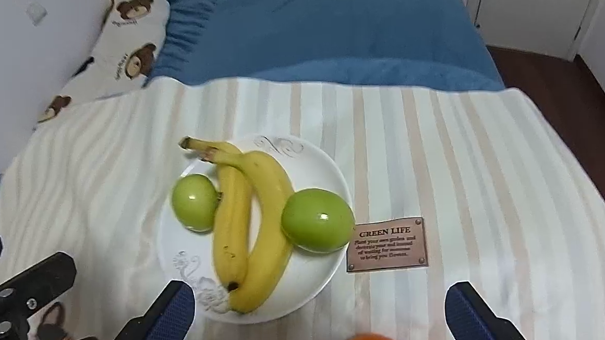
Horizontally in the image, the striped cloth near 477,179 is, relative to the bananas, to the right.
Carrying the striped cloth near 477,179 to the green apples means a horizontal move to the left in the frame.
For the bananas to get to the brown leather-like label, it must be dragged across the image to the right.
